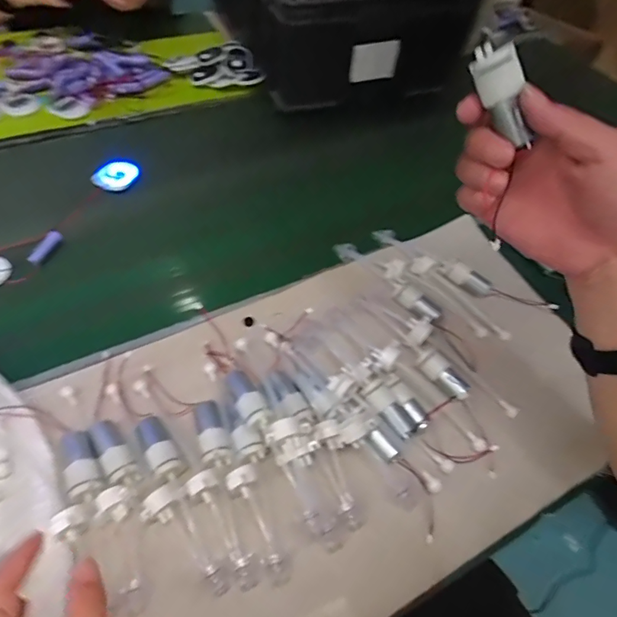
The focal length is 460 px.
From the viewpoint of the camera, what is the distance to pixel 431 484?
42.6cm

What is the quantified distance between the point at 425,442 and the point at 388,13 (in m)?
0.615

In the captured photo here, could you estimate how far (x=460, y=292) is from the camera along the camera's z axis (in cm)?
56.7

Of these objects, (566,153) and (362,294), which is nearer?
(566,153)

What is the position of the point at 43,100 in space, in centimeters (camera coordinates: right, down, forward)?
(-42.7, -33.4, 73.6)

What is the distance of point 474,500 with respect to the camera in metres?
0.438

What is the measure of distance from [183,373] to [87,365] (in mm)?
98

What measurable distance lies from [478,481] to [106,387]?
37.6 centimetres

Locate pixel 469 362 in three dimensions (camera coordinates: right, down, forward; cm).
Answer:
(18.1, 6.1, 51.3)

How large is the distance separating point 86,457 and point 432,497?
31.7 cm

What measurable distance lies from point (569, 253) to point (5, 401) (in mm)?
489

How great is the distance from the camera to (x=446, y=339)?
1.727ft

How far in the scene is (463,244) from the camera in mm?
550

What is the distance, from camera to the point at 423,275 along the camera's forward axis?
1.858 ft

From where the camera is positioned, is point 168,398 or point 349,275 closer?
point 168,398

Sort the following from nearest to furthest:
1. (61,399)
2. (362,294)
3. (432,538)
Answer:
(432,538) → (61,399) → (362,294)

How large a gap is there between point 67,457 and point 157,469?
83 millimetres

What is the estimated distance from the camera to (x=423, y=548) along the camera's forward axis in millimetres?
406

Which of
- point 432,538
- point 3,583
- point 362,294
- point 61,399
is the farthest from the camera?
point 362,294

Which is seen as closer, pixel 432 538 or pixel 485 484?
pixel 432 538

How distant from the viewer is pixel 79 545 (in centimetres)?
37.0

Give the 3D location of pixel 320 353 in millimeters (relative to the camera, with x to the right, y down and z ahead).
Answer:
(12, 49, 493)

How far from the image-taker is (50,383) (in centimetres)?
45.5
